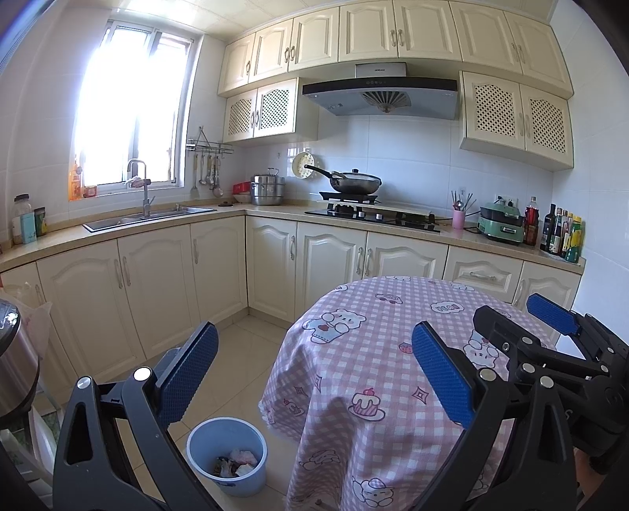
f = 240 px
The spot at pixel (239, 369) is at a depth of 1191 millimetres.
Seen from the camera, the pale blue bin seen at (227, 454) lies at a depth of 628 millimetres.
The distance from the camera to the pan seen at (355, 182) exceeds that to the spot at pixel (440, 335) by 971 millimetres.
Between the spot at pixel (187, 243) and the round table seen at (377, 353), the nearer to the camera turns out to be the round table seen at (377, 353).
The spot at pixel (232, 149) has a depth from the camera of 1950 millimetres.
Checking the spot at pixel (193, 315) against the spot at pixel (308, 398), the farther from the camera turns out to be the spot at pixel (193, 315).
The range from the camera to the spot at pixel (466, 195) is 1357 millimetres.
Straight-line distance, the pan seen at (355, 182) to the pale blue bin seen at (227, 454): 1491 millimetres.
